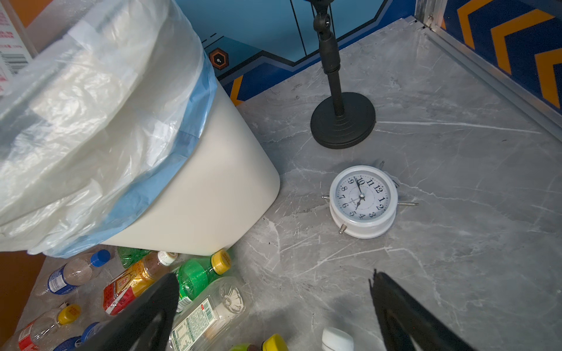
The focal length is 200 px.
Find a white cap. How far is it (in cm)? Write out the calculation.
Pixel: (336, 339)
Endpoints: (322, 339), (352, 339)
Size in pixels = 352 - 322 = 30 px
Actual size ≈ 3.2 cm
Distance = focal length × actual size / size in pixels = 200 × 3.2 / 30 = 21.3 cm
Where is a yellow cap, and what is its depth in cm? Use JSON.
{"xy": [69, 315], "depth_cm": 39.6}
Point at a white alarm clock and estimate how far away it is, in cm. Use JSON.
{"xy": [363, 194], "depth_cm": 25.9}
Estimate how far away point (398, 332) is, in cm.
7.8
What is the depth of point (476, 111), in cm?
28.6
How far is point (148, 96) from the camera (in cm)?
13.9
